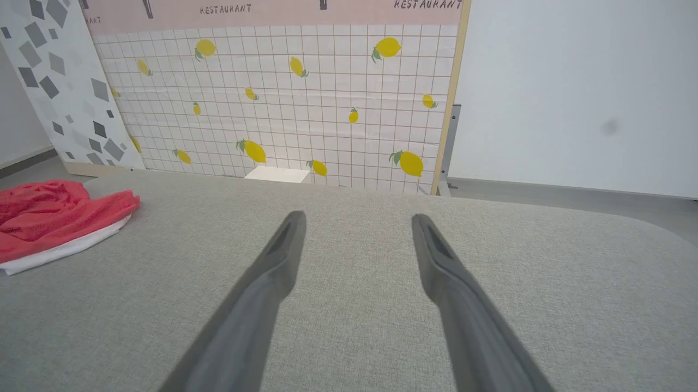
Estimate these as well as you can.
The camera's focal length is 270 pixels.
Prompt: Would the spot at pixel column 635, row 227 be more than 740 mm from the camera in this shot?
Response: nope

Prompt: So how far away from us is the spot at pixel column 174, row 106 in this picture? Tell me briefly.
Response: It's roughly 1016 mm from the lens.

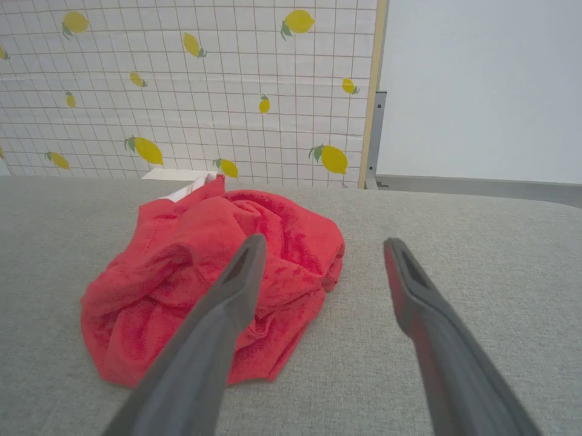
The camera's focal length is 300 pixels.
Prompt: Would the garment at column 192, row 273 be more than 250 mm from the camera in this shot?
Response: nope

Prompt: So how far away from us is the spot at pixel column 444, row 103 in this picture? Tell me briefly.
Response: It's roughly 920 mm from the lens.

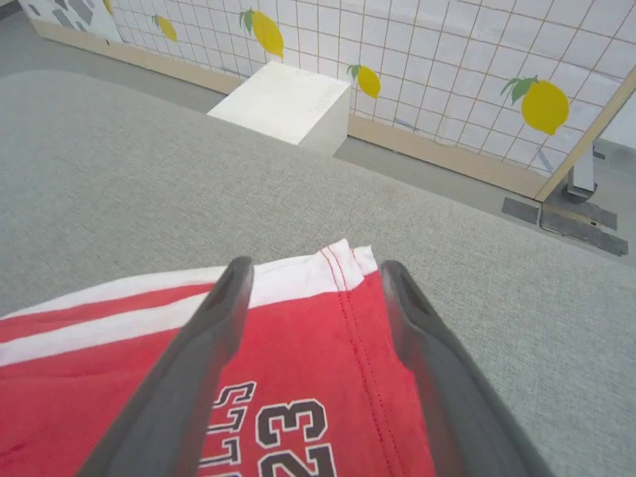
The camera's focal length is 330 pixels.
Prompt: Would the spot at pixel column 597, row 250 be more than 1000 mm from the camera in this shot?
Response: nope

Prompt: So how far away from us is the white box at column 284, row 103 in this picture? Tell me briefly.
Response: It's roughly 694 mm from the lens.

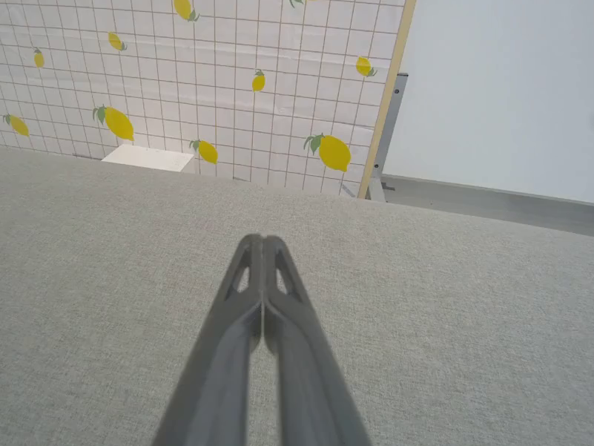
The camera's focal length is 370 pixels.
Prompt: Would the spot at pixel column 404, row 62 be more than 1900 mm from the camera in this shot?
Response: nope

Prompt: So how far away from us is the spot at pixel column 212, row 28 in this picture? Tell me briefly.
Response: It's roughly 796 mm from the lens.

